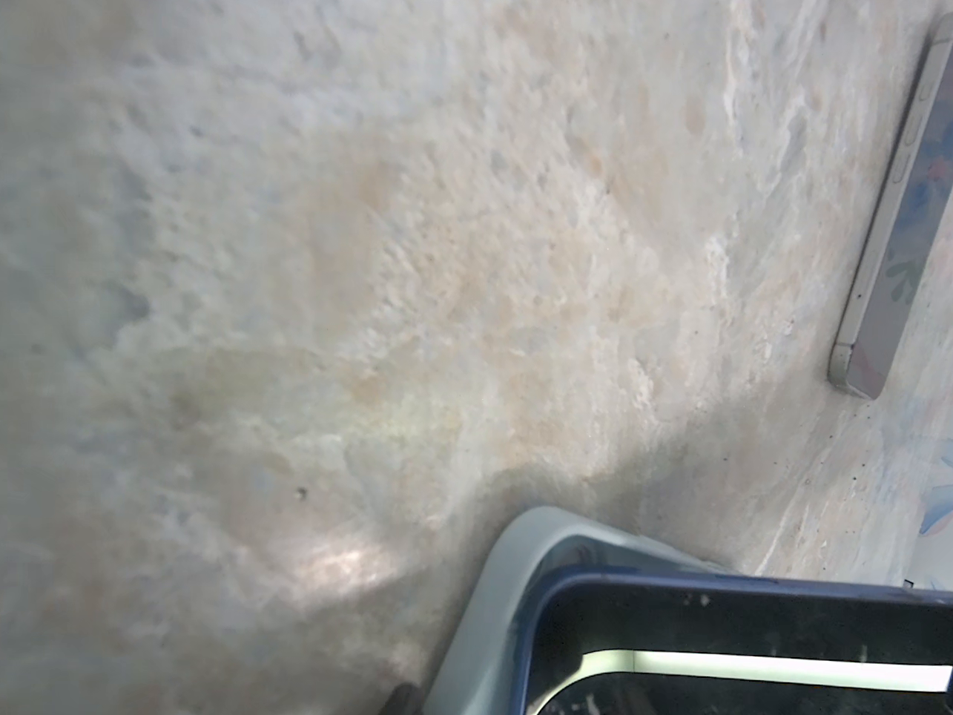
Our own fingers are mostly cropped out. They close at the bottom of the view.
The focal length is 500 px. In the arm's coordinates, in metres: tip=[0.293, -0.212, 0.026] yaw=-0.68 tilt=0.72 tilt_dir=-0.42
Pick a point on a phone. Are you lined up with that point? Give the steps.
Phone: pixel (942, 109)
Where the gripper would land, going straight down: (491, 692)
Error right in the picture ≈ 0.243 m
Error up in the picture ≈ 0.135 m
Picture right, in the arm's axes = (cos(yaw), sin(yaw)) = (cos(-0.68), sin(-0.68)) = (0.778, -0.629)
Picture up, in the arm's axes = (-sin(yaw), cos(yaw)) = (0.629, 0.778)
Move = error right × picture right + error up × picture up = 0.243 × (0.778, -0.629) + 0.135 × (0.629, 0.778) = (0.274, -0.048) m
Target = tip + move = (0.293, -0.212) + (0.274, -0.048) = (0.567, -0.260) m
Length of the move = √(0.274² + (-0.048)²) = 0.278 m
Lined up (within 0.02 m)? 0.278 ≥ 0.02, so no
